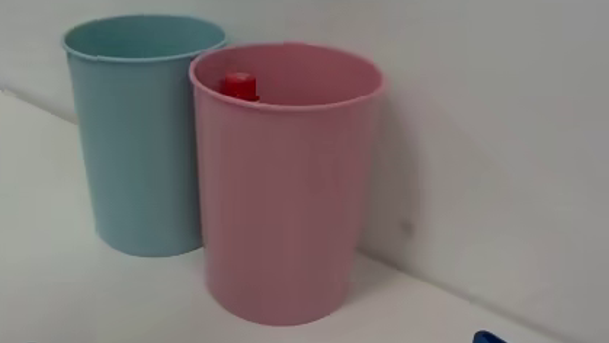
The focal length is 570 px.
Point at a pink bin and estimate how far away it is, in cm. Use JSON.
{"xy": [282, 199], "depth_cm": 46.0}
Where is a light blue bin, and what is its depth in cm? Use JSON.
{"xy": [132, 96], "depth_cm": 51.8}
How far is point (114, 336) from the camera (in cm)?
51.8
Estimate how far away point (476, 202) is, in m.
0.53
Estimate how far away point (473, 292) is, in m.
0.56
